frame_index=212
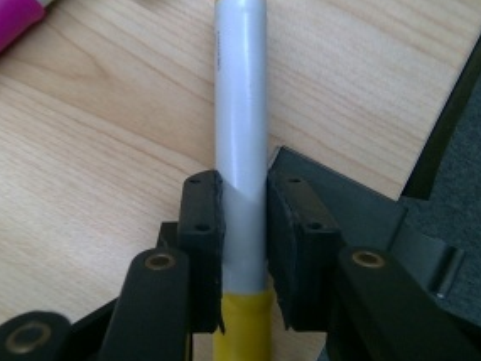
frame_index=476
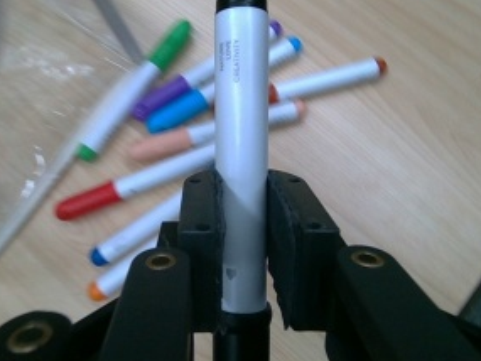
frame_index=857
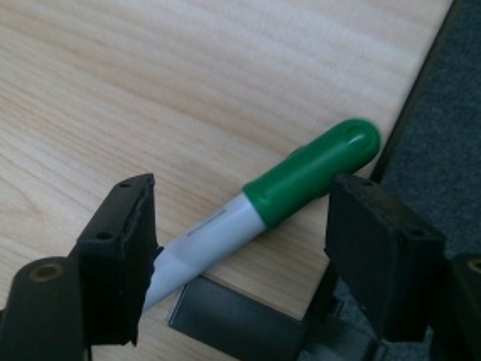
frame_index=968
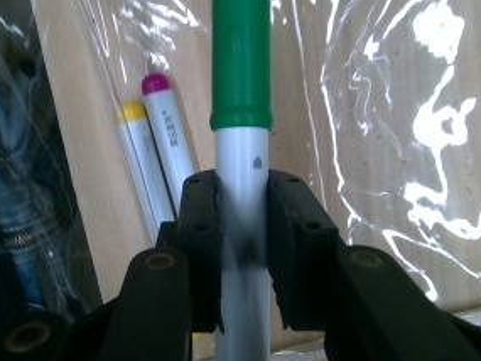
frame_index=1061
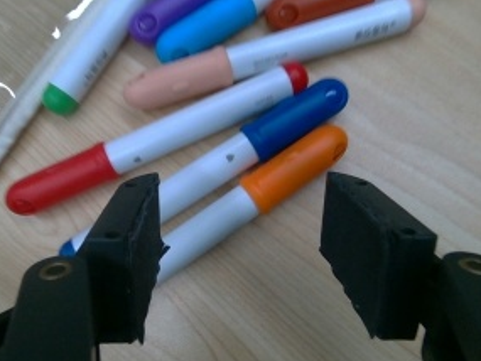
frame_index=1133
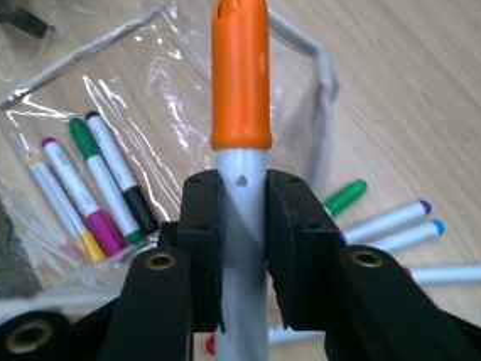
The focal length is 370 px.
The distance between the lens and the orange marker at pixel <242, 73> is 102 millimeters.
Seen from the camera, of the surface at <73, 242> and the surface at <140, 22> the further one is the surface at <140, 22>.
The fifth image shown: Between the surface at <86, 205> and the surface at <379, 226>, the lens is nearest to the surface at <379, 226>.
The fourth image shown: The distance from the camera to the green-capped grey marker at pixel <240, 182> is 100 millimeters.
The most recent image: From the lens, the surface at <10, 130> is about 337 millimeters away.
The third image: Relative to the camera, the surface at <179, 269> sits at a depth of 122 millimeters.
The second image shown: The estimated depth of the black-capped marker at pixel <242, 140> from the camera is 101 millimeters.
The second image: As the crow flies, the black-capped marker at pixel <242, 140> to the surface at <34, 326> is 65 millimeters.
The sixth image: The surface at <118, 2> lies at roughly 393 millimeters from the camera.
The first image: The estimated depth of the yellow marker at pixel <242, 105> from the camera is 86 millimeters.
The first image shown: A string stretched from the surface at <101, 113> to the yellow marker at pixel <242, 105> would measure 53 millimeters.
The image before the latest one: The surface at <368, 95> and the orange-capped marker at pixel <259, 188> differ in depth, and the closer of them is the orange-capped marker at pixel <259, 188>.
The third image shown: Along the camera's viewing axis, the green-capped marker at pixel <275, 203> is 121 millimeters out.
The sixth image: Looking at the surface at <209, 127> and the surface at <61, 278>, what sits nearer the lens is the surface at <61, 278>.
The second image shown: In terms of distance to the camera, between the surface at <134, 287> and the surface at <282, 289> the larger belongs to the surface at <282, 289>.
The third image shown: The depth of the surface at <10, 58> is 128 millimeters.
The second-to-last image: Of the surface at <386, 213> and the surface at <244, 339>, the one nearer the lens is the surface at <386, 213>.
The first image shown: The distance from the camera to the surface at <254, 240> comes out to 88 millimeters.
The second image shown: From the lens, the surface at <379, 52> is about 302 millimeters away.
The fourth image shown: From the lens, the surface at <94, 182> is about 198 millimeters away.
